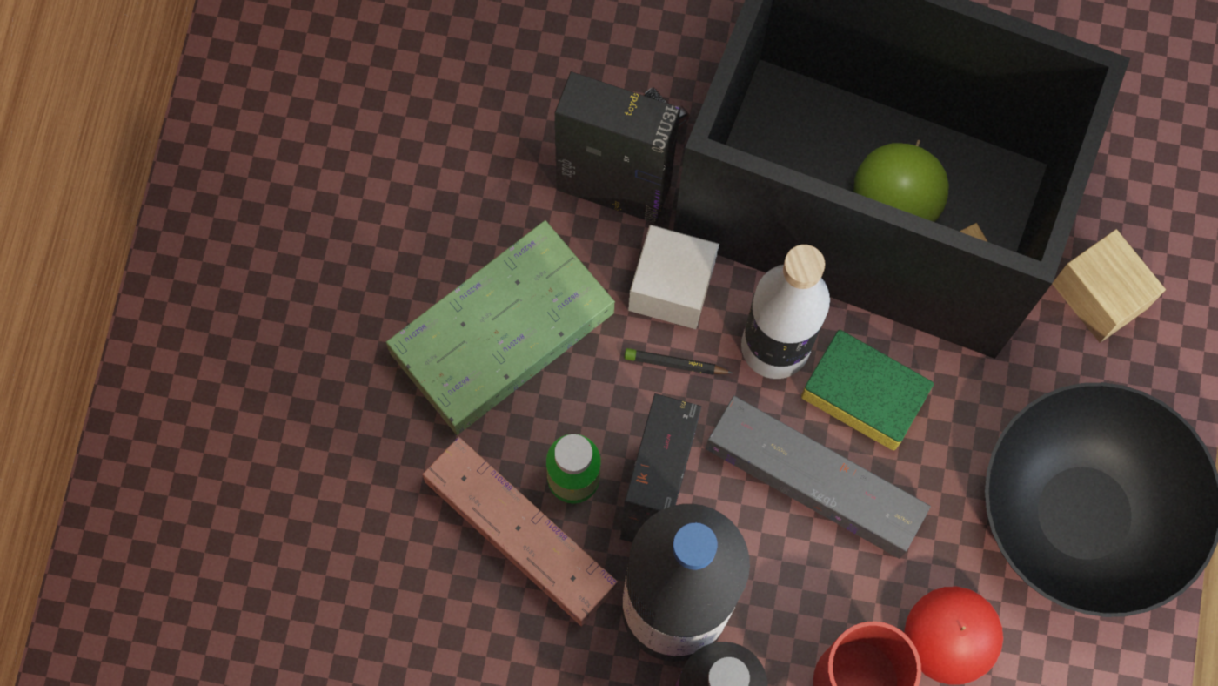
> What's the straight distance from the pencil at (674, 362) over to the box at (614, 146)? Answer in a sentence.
The straight-line distance between the pencil at (674, 362) and the box at (614, 146) is 0.21 m.
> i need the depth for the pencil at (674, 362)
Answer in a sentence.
Looking through the camera, the pencil at (674, 362) is about 1.74 m away.
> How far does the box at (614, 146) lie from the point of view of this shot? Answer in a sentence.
Relative to the camera, the box at (614, 146) sits at a depth of 1.64 m.
